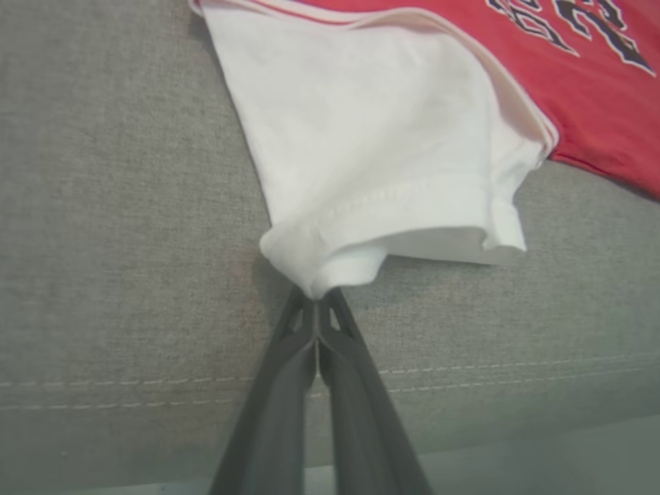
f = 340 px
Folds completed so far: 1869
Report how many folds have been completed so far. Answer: So far, 1869 folds have been completed.
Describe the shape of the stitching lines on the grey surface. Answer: Two nearly straight, roughly parallel dashed lines
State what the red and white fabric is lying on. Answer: A grey woven fabric surface
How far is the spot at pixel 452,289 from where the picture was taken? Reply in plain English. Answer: 131 mm or so.
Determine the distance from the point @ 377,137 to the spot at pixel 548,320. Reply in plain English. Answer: Around 106 mm.
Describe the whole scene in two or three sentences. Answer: A dark two-fingered gripper reaches in from the bottom and meets the edge of a white piece of fabric. The white fabric joins a red garment with dark, white-outlined lettering at the top right. Everything rests on a grey woven surface with two lines of stitching near the bottom.
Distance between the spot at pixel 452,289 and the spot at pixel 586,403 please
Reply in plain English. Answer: The distance is about 95 mm.
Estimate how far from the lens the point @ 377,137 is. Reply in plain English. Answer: Approximately 116 mm.
